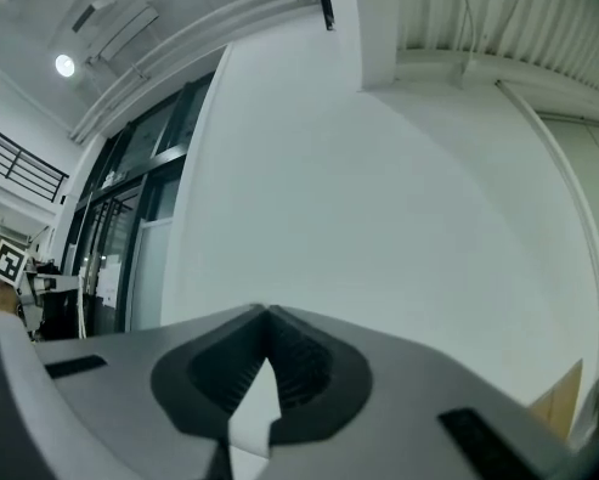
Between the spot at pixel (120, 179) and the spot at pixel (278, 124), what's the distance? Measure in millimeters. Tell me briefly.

~2322 mm

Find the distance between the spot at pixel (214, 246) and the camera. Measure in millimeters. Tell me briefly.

Roughly 778 mm.

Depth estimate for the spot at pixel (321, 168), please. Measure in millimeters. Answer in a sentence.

It's roughly 777 mm from the lens.

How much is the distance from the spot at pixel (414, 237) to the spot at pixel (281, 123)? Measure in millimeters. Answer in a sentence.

They're about 875 mm apart.

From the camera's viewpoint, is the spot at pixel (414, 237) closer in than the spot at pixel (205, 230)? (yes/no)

Yes

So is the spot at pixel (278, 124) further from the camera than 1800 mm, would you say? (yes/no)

No

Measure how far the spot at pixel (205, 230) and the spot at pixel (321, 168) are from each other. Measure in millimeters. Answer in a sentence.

I'd say 618 mm.

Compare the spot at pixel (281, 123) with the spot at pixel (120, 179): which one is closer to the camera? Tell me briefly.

Looks like the spot at pixel (281, 123).

